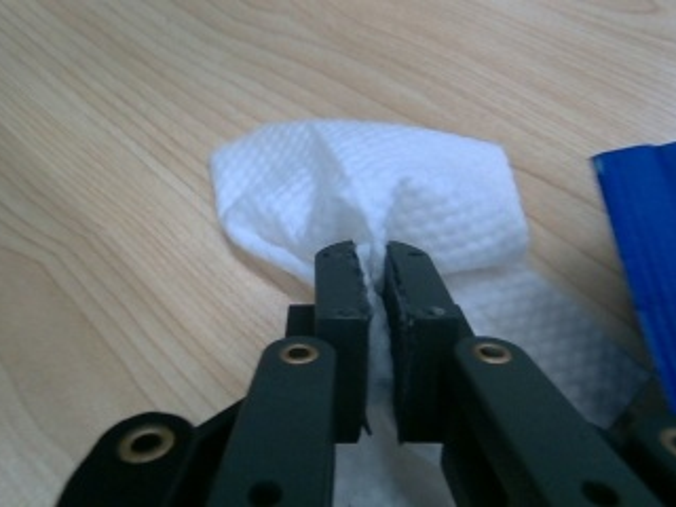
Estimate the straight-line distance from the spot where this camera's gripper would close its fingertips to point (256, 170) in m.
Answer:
0.041

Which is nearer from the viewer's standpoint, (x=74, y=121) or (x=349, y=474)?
(x=349, y=474)

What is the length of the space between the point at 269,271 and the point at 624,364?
0.077 m

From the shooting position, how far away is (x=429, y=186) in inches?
3.92

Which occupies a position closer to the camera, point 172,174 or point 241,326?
point 241,326

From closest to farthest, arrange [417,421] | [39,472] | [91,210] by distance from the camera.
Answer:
[417,421] → [39,472] → [91,210]

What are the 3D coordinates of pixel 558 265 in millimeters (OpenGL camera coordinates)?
(57, -3, -119)

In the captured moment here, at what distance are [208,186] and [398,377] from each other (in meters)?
0.085

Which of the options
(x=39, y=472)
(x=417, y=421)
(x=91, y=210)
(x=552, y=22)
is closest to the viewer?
(x=417, y=421)

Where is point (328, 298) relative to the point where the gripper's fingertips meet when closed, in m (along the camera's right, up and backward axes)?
(-0.008, -0.001, 0.034)

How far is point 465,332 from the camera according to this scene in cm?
7.7

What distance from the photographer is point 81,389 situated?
0.109 meters

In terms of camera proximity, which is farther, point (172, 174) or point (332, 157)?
point (172, 174)

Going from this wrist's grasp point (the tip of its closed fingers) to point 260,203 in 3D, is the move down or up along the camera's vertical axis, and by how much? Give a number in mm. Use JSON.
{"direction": "up", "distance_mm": 18}

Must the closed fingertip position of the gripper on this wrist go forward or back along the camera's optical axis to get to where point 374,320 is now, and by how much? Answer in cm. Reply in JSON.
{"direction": "back", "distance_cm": 2.6}

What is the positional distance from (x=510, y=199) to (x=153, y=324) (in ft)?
0.302

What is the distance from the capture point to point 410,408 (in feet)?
0.249

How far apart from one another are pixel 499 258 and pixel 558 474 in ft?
0.192

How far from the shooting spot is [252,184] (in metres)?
0.118

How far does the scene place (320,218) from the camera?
4.09 inches

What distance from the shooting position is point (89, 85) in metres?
0.162

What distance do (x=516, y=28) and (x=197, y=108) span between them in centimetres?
11.8

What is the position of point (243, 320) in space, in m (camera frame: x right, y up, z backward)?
(-0.024, -0.017, -0.117)

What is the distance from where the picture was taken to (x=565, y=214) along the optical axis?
12.9 cm

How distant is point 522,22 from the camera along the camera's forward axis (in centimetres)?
17.0

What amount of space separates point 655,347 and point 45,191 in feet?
0.527

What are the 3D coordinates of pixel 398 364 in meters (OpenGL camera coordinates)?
(0.010, -0.019, -0.079)
